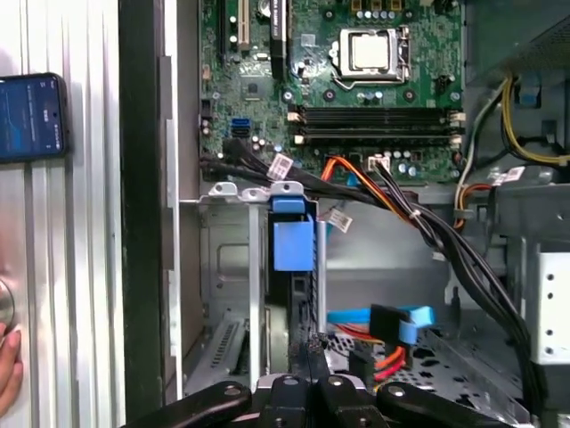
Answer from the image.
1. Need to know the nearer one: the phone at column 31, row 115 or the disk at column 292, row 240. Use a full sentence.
In the comparison between the phone at column 31, row 115 and the disk at column 292, row 240, the closer to the camera is the disk.
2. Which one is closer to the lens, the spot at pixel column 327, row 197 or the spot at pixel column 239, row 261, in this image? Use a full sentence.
Checking the spot at pixel column 327, row 197 against the spot at pixel column 239, row 261, the one with less depth is the spot at pixel column 327, row 197.
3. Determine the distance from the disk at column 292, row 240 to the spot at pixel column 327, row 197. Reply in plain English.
Straight-line distance, the disk at column 292, row 240 to the spot at pixel column 327, row 197: 9.5 cm.
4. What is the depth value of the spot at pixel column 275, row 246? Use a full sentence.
The spot at pixel column 275, row 246 sits 19.0 cm from the camera.
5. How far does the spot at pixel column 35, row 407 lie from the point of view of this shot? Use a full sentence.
The scene depth at the spot at pixel column 35, row 407 is 35.3 cm.
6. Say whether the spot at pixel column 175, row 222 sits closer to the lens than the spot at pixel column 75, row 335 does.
Yes
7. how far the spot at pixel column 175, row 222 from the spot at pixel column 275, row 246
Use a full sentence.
distance from the spot at pixel column 175, row 222 to the spot at pixel column 275, row 246 is roughly 5.3 cm
